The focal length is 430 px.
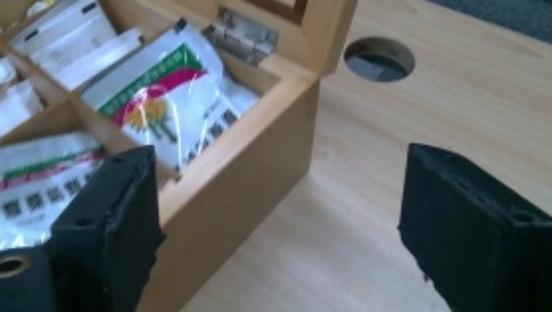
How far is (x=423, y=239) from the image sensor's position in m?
0.10

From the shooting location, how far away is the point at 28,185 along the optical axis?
0.17 metres

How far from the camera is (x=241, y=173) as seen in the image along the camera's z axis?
0.598ft

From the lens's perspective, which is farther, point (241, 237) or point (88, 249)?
point (241, 237)

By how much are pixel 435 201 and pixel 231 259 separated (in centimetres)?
14.9

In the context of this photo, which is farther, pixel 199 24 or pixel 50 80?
pixel 199 24

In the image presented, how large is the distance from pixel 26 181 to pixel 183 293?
8.4 cm

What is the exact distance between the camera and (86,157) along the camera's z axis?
18.9 cm

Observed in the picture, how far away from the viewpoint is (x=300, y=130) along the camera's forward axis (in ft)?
0.69

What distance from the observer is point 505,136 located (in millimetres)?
273

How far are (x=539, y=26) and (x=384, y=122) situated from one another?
4.583 feet

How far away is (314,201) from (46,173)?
0.14 m

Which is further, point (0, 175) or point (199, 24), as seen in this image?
point (199, 24)

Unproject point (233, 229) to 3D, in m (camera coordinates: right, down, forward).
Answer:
(-0.021, 0.035, 0.208)

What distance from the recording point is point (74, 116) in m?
0.19

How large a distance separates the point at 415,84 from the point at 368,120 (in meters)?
0.05

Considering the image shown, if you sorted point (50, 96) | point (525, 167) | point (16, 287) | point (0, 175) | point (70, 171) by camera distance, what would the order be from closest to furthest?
1. point (16, 287)
2. point (0, 175)
3. point (70, 171)
4. point (50, 96)
5. point (525, 167)

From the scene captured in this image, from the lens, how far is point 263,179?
0.20 m

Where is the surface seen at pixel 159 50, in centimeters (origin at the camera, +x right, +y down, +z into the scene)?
(-5.8, -5.2, 20.8)

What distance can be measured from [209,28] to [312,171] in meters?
0.10

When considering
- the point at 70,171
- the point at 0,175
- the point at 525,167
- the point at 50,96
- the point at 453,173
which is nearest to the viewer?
the point at 453,173

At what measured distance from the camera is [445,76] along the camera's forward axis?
30.4 centimetres

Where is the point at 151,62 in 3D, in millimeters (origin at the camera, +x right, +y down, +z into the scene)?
(-61, -46, 206)
